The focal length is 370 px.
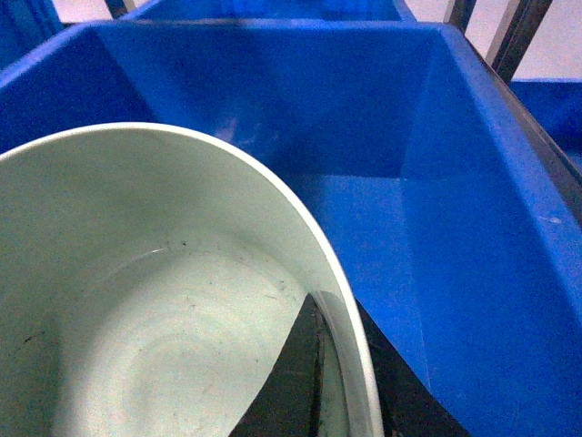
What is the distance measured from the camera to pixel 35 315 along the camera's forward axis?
0.11 metres

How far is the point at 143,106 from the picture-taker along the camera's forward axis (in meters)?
0.41

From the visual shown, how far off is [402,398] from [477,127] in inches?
7.85

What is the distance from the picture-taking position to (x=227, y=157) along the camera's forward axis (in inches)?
3.15

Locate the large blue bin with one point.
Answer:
(455, 208)

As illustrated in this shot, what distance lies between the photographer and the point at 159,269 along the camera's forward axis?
0.389 feet

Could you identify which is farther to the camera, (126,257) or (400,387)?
(126,257)

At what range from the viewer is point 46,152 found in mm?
88

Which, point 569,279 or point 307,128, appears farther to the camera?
point 307,128

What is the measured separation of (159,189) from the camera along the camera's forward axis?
0.10 meters

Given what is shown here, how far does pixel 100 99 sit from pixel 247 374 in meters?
0.35

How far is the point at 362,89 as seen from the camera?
1.194ft

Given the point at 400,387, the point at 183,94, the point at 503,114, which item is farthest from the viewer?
the point at 183,94

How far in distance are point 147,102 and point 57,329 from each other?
0.35 meters

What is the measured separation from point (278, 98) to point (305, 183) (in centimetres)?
10.3

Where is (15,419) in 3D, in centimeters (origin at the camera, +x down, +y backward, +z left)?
(5.7, -10.6, 8.3)

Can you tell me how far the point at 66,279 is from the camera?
0.11m

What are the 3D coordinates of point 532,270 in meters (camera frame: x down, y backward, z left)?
(0.019, -0.151, -0.097)
